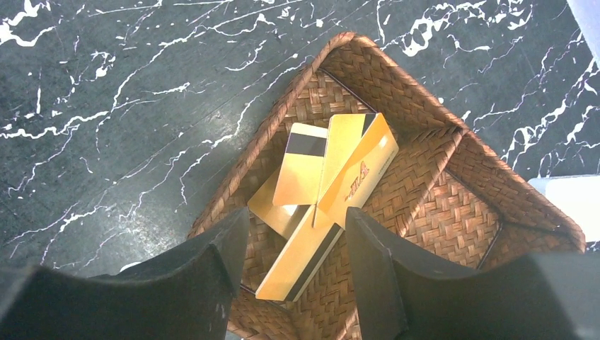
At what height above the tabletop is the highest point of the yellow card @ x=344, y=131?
about 6.1 cm

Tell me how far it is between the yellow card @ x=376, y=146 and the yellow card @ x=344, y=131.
about 4.4 cm

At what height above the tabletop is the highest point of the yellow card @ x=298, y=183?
about 7.0 cm

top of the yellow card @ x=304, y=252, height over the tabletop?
about 3.6 cm

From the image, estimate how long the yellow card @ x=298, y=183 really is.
about 5.3 cm

